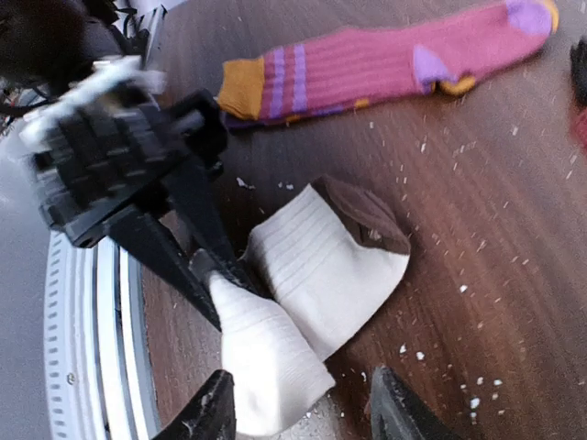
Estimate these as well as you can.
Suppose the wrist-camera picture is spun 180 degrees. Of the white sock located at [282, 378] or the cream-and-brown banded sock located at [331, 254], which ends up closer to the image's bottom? the cream-and-brown banded sock
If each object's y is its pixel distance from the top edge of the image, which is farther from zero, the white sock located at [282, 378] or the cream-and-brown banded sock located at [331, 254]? the white sock
